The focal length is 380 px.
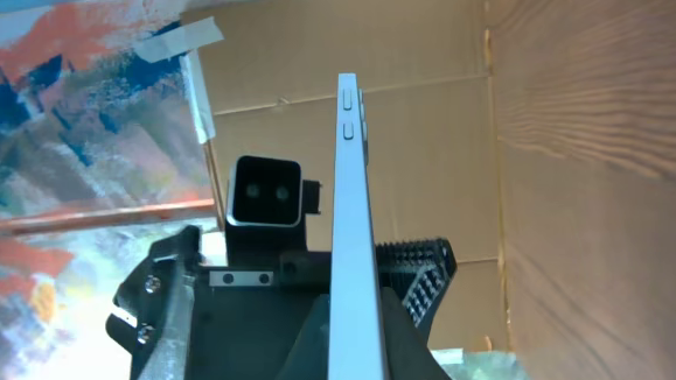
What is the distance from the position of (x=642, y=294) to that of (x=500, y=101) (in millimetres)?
427

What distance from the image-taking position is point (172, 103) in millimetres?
817

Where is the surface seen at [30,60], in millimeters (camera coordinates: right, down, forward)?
(-681, -289, 839)

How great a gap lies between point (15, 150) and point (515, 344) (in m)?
1.194

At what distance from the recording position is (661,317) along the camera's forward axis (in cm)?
32.4

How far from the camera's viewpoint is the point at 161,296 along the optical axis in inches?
6.42

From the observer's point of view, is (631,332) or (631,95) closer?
(631,95)

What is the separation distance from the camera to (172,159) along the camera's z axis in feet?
2.769

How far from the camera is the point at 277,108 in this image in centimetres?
78.8

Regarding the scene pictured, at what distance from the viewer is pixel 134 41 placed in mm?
800

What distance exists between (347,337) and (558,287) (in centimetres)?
56.6

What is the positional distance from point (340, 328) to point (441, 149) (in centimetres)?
72.9

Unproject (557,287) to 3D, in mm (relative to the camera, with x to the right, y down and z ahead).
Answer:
(313, 139, 533)

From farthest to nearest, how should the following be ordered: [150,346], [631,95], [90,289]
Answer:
1. [90,289]
2. [631,95]
3. [150,346]

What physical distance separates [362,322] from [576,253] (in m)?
0.494

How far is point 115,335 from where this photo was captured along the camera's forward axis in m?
0.256

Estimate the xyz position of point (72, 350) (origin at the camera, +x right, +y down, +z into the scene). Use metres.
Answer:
(-0.679, 0.412, 0.983)

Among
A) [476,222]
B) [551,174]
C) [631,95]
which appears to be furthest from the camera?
[476,222]

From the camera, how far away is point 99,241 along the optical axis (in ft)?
2.990

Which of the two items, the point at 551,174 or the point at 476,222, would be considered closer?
the point at 551,174

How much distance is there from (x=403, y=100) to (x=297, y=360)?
2.392ft

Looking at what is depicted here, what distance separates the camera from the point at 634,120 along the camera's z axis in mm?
325

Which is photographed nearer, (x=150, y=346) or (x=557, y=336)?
(x=150, y=346)
